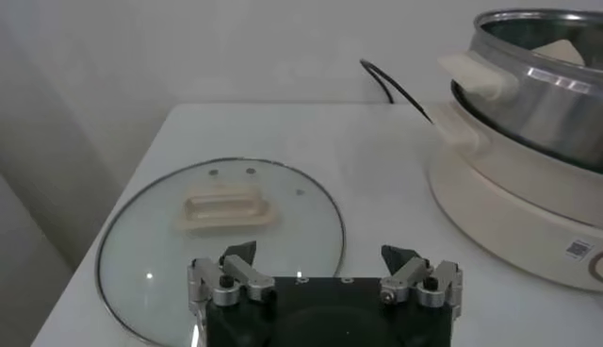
camera to the point at 288,252 distance pls
Tell me briefly.
=> The depth of the point at 288,252 is 354 millimeters.
The lid at 141,245 — depth? Tell me briefly.
=> In this image, the depth of the lid at 141,245 is roughly 350 millimeters.
The point at 83,251 — depth? Tell me briefly.
=> The camera sees the point at 83,251 at a depth of 894 millimeters.
How far back from the lens is the round steel steamer at 542,99? Tell me briefly.
=> The distance between the lens and the round steel steamer at 542,99 is 267 millimeters.
